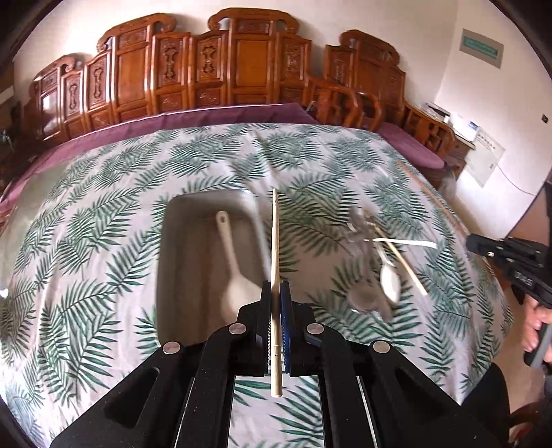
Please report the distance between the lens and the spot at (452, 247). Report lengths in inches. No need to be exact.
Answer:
14 in.
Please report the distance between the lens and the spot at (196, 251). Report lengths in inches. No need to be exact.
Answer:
11 in.
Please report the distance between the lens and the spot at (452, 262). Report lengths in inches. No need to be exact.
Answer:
12 in.
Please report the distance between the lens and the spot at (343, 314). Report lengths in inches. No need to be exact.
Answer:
10 in.
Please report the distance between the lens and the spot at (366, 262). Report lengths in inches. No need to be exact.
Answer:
12 in.
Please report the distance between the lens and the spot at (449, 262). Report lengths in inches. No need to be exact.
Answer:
12 in.
